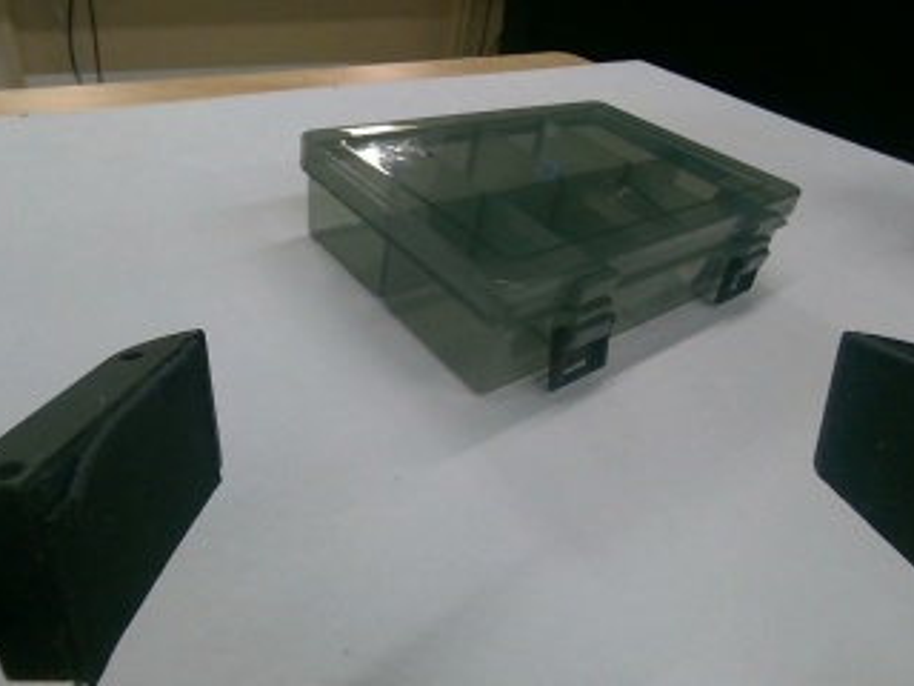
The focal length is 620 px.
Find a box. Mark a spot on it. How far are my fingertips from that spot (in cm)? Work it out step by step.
Where the fingertips would meet: pixel (507, 378), depth ~ 11.2 cm
Box: pixel (532, 224), depth ~ 23.0 cm
Forward = object depth - fingertip depth = 23.0 - 11.2 = 11.8 cm
Right of the fingertips ~ 2.1 cm
Down from the fingertips ~ -5.0 cm
Straight-line distance = sqrt(forward**2 + right**2 + down**2) = sqrt(11.8**2 + 2.1**2 + (-5.0)**2) = 13.0 cm
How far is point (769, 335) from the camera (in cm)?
27.9
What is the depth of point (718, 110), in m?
0.57
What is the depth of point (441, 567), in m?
0.16
